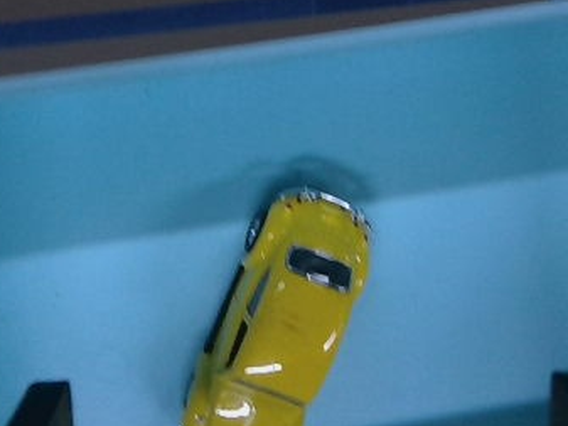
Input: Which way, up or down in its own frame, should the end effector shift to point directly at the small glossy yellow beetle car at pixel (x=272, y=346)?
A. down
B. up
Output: A.
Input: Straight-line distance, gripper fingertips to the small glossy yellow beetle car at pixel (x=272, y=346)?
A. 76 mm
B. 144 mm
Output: B.
